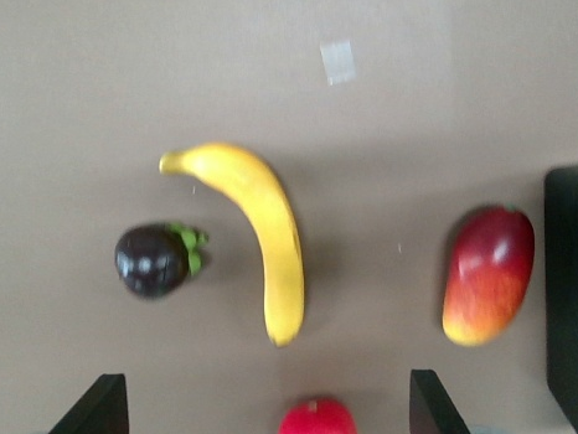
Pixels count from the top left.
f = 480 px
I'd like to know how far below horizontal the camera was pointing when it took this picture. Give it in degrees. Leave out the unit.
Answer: 75
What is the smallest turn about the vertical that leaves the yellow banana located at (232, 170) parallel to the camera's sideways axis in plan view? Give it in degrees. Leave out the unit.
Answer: 58
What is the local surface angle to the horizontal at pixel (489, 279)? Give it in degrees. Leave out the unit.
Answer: 18
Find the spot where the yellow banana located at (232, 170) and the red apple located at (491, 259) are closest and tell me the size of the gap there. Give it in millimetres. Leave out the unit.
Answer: 117
